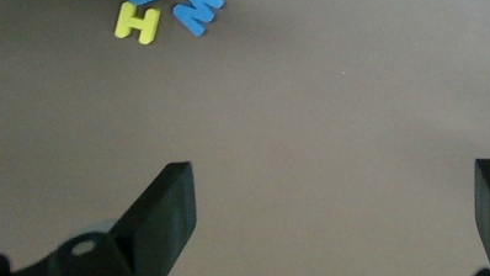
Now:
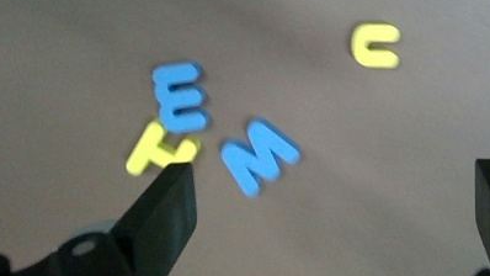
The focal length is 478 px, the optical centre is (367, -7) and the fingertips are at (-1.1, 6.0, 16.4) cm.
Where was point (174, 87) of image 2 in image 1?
out of view
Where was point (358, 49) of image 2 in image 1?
out of view
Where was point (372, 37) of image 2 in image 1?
out of view
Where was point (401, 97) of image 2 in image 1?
out of view
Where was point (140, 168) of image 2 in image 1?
[125, 33]
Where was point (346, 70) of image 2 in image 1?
out of view
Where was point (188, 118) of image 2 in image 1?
out of view
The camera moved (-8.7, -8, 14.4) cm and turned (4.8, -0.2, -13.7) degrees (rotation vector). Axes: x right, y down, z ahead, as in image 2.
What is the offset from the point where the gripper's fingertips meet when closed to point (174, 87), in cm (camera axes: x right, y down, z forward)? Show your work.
Same point in image 1: out of view, so can't triangulate
Depth by eye ≈ 26.4 cm
Right of the camera = (x − centre x) × depth ÷ focal length = (174 − 367) × 26.4 ÷ 478 = -10.7 cm
Down from the camera = (y − centre y) × depth ÷ focal length = (87 − (-7)) × 26.4 ÷ 478 = 5.2 cm
From the fingertips = (right, down, depth) − fingertips = (-10.7, 5.2, 26.4) − (-1.1, 6.0, 16.4) = (-9.6, -0.8, 10.0) cm
Between the fingers? no
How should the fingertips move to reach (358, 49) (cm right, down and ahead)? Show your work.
Same point in image 1: out of view, so can't triangulate
Depth by eye ≈ 26.3 cm
Right of the camera = (x − centre x) × depth ÷ focal length = (358 − 367) × 26.3 ÷ 478 = -0.5 cm
Down from the camera = (y − centre y) × depth ÷ focal length = (49 − (-7)) × 26.3 ÷ 478 = 3.1 cm
From the fingertips = (right, down, depth) − fingertips = (-0.5, 3.1, 26.3) − (-1.1, 6.0, 16.4) = (0.6, -2.9, 9.9) cm
Between the fingers? no
